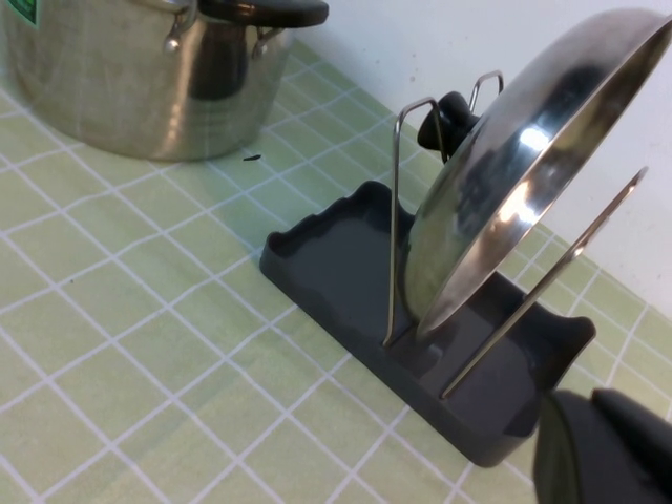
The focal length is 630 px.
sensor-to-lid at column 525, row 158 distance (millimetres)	277
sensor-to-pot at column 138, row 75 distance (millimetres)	411
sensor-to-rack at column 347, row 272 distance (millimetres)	464
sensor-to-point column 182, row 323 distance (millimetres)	384
